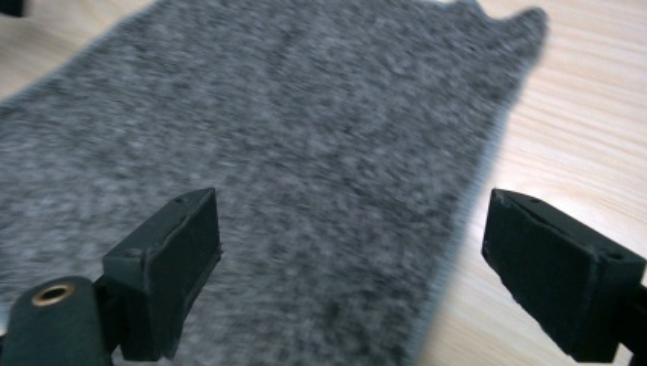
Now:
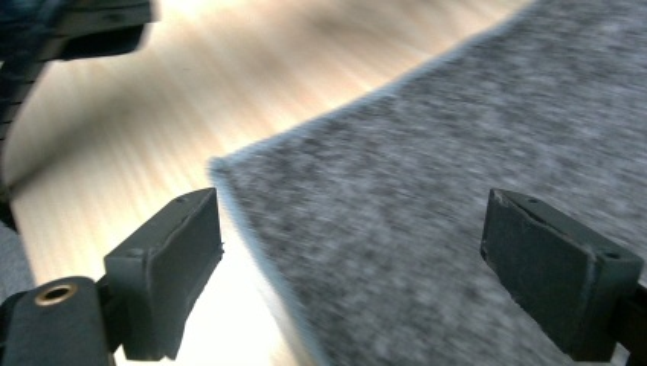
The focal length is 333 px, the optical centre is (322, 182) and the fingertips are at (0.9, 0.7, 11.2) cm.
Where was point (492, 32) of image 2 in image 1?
[141, 12]
